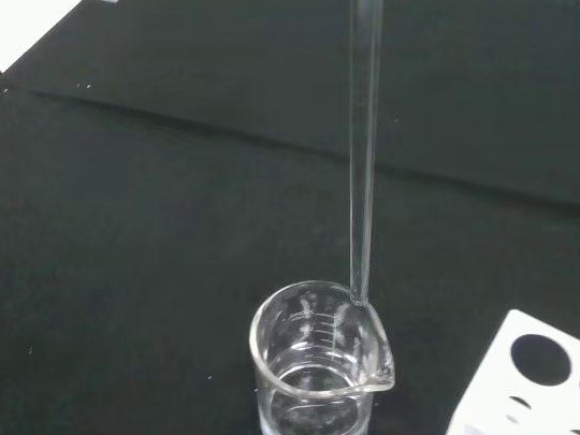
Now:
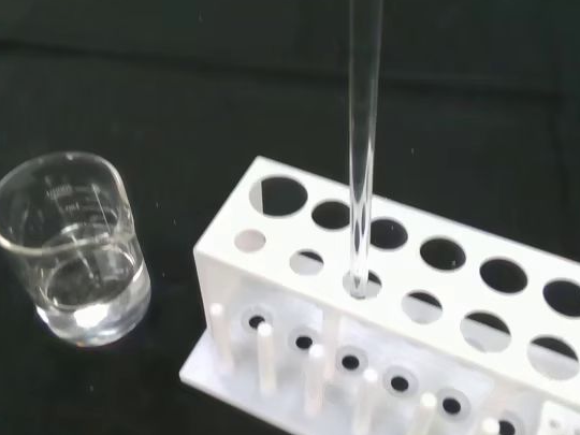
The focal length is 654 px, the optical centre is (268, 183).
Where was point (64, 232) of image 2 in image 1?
[294, 348]
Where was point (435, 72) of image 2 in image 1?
out of view
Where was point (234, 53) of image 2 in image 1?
[434, 164]
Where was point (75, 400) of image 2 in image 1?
out of view
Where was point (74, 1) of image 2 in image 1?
[274, 93]
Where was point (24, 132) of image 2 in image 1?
[232, 225]
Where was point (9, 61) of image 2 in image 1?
[215, 149]
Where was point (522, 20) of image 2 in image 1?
out of view
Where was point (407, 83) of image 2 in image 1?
out of view
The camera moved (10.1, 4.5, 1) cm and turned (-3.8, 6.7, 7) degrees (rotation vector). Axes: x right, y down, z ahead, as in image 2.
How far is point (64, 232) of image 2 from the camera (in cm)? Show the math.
Match in image 1: (294, 348)
Lens distortion: small
Corrected for the turn = (294, 348) rotated by (3.8, -6.7, -7) degrees = (235, 303)
Parallax in x = 235 − 64 = 171 px
Pixels from centre = 235 − 268 = -33 px
Depth = (focal length × move right − pixels from centre × move ahead) / parallax = (654 × 10.1 − (-33) × 1) / 171 = (6605.4 − (-33)) / 171 = 6638.4 / 171 = 38.8 cm
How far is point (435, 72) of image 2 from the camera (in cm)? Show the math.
Match in image 1: out of view, so can't triangulate
Estimated depth ≈ 54.5 cm
